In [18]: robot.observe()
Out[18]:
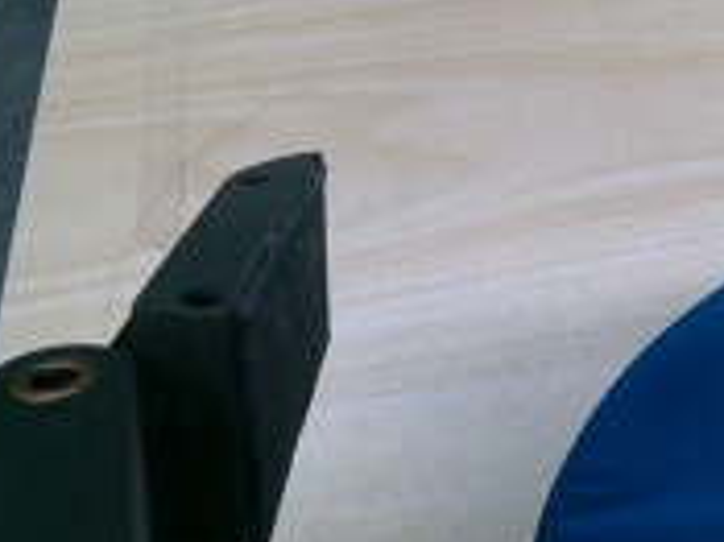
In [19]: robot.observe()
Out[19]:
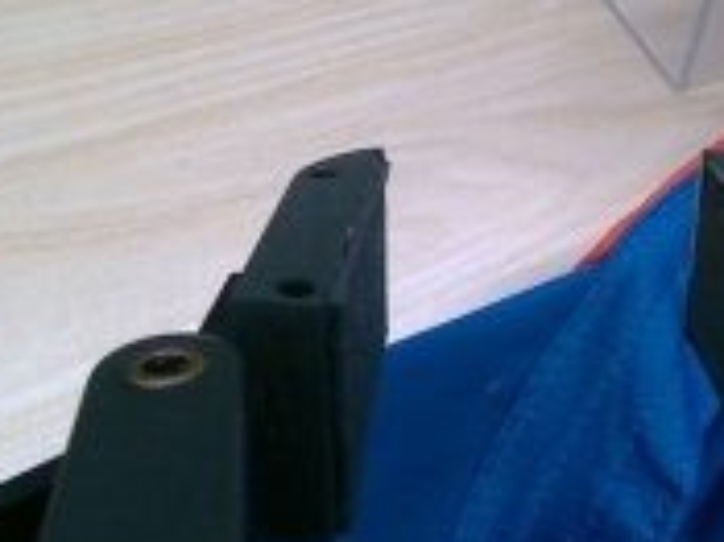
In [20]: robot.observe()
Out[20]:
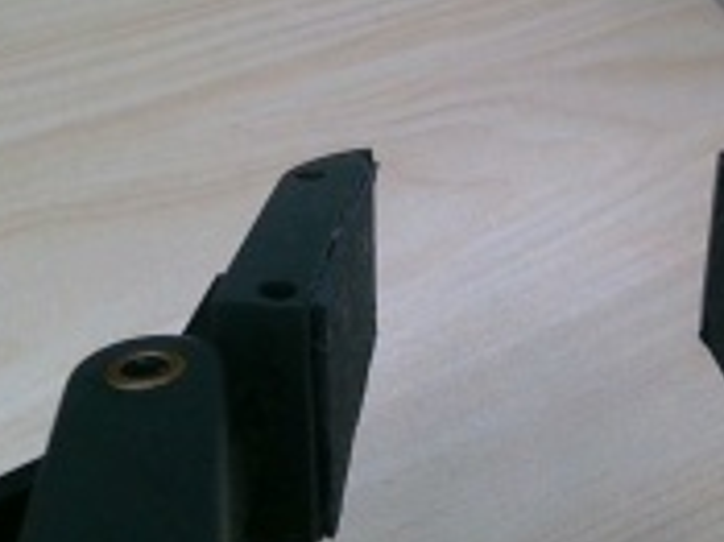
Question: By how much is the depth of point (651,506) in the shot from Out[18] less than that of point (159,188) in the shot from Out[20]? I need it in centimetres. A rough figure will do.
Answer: 7

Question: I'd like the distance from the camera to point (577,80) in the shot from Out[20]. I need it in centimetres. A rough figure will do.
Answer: 21

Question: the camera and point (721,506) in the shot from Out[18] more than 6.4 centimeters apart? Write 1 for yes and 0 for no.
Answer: 1

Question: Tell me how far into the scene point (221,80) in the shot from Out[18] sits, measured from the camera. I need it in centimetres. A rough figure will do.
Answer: 22

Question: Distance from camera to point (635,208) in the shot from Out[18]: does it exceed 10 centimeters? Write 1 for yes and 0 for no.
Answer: 1

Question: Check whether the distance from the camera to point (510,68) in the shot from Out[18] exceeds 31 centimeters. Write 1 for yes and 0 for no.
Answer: 0

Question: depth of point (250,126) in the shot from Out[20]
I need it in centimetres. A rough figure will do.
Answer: 21

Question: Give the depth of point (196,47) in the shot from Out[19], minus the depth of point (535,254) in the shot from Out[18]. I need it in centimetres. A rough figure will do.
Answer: 7

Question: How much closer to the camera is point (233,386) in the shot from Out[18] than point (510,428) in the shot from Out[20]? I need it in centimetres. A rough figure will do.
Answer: 9

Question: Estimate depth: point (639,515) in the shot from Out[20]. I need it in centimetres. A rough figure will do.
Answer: 16

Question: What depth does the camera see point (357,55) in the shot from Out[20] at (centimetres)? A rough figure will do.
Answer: 22

